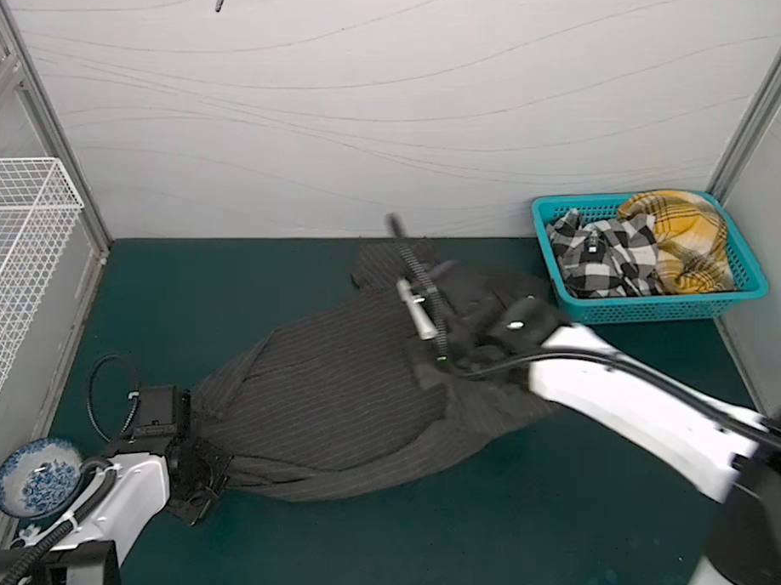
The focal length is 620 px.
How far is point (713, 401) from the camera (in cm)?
50.2
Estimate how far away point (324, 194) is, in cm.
120.4
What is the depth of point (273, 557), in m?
0.865
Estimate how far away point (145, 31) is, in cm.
94.4
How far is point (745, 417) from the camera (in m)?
0.484
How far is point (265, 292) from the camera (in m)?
1.190
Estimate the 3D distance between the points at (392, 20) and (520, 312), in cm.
54.7
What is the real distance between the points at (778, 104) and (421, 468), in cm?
83.1
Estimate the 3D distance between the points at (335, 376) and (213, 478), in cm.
28.2
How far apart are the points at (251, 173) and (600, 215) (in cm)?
66.6
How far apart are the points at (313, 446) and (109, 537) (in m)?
0.481
